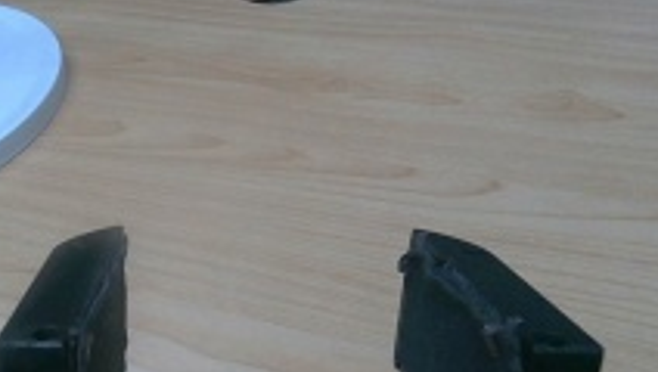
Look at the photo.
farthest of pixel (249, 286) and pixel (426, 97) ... pixel (426, 97)
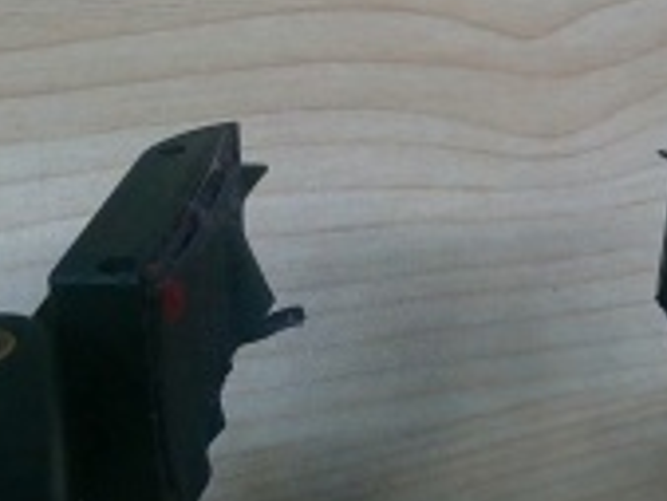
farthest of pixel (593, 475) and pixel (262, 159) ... pixel (262, 159)
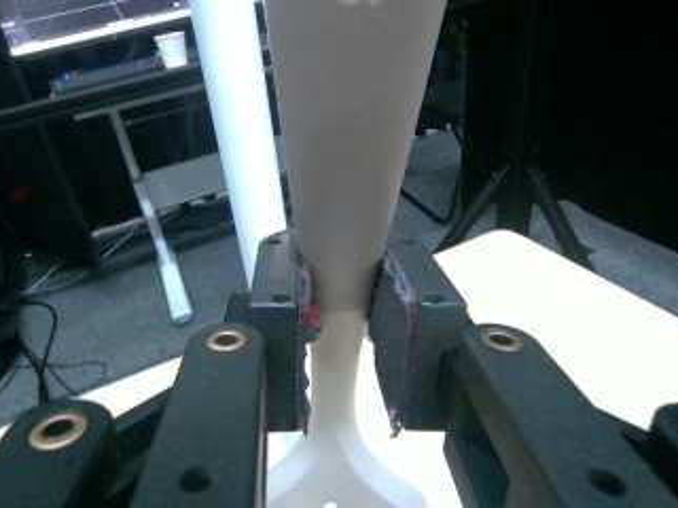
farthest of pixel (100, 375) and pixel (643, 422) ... pixel (100, 375)
